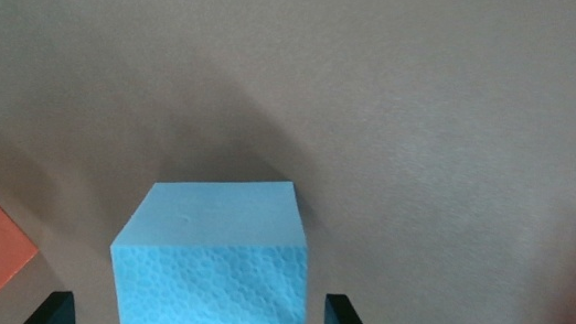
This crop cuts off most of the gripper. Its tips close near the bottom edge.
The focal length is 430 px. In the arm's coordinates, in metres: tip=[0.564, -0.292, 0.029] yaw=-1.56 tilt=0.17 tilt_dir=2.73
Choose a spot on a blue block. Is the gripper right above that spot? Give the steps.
Blue block: at (212, 290)
Where the gripper would land: (199, 318)
Offset right in the image ≈ 0.008 m
Offset up in the image ≈ 0.028 m
Image right, in the arm's axes = (cos(yaw), sin(yaw)) = (cos(-1.56), sin(-1.56)) = (0.011, -1.000)
Image up, in the arm's axes = (-sin(yaw), cos(yaw)) = (1.000, 0.011)
Move = offset right · image right + offset up · image up = 0.008 · (0.011, -1.000) + 0.028 · (1.000, 0.011) = (0.028, -0.008) m
Goal = tip + move = (0.564, -0.292) + (0.028, -0.008) = (0.592, -0.300) m
Distance to move = √(0.028² + (-0.008)²) = 0.029 m
Lined up (within 0.02 m)? 0.029 ≥ 0.02, so no
